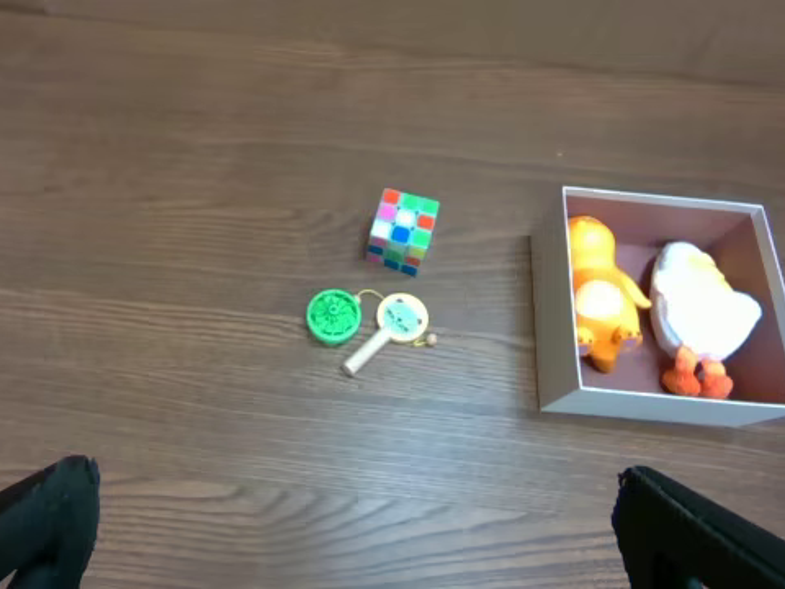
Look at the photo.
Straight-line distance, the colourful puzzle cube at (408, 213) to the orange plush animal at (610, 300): 0.199 meters.
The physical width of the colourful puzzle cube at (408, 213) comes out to 0.057 meters.
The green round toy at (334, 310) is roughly 0.051 meters across.
